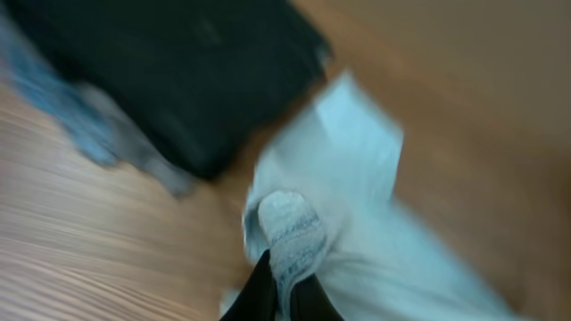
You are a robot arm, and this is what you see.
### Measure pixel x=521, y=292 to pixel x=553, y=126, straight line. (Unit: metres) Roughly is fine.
They're about 0.34 metres apart.

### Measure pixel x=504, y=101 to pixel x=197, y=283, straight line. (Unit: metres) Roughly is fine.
They're about 0.65 metres apart.

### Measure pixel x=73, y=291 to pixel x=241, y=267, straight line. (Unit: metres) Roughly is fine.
They're about 0.18 metres apart.

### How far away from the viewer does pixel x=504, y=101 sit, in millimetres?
Pixel x=504, y=101 sits about 572 millimetres away.

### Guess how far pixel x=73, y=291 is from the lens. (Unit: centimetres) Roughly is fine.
It's about 30 centimetres away.

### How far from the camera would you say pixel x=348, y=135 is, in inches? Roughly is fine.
Depth: 18 inches.

